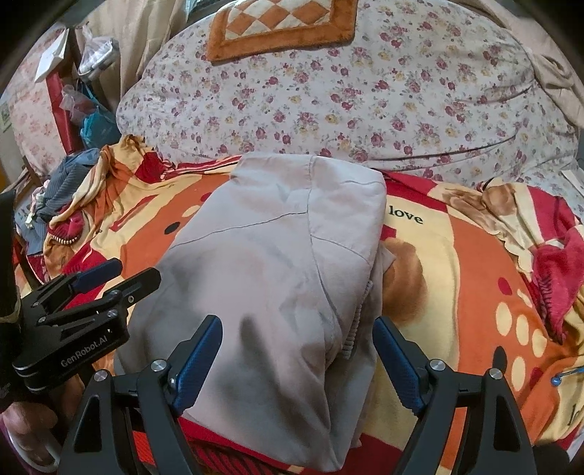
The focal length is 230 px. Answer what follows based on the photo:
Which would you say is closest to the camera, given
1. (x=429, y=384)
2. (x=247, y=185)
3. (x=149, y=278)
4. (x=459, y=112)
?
(x=429, y=384)

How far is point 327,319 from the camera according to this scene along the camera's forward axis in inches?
4.78

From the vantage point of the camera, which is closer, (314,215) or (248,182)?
(314,215)

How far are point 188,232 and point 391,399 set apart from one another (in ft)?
0.824

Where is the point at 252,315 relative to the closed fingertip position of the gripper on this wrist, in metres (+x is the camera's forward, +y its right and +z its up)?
(0.009, -0.028, 0.001)

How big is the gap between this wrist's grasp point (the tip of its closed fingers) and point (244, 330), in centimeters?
3.4

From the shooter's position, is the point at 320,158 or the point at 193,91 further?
the point at 193,91

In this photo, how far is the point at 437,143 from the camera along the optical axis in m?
0.350

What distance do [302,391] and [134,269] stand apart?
31.6 centimetres

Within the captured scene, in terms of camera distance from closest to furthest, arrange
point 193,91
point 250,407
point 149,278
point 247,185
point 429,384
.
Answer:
point 429,384, point 250,407, point 149,278, point 247,185, point 193,91

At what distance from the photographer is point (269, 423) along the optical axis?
0.099 m

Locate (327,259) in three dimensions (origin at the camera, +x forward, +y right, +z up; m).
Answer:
(0.149, 0.022, -0.001)

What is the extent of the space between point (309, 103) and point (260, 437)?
21.53 inches

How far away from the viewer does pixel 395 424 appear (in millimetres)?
130

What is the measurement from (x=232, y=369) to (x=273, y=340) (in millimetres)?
35

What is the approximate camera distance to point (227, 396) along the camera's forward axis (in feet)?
0.366

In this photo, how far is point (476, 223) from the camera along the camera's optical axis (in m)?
0.283

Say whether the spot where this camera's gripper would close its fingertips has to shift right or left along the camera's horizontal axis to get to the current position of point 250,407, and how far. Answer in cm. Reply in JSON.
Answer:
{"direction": "left", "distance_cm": 2.6}

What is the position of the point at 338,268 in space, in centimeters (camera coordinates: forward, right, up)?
(14.4, 2.8, -0.6)

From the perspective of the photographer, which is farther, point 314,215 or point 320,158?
point 320,158

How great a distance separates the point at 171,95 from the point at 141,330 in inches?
29.54

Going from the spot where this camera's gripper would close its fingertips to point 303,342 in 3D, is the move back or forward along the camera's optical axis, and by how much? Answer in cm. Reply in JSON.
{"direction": "back", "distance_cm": 2.1}

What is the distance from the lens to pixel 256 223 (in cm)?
19.3

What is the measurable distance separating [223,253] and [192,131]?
544 mm

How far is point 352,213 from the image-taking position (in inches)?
6.75

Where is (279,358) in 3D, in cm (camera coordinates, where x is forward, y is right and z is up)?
(11.1, -0.8, -5.3)

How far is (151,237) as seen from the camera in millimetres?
332
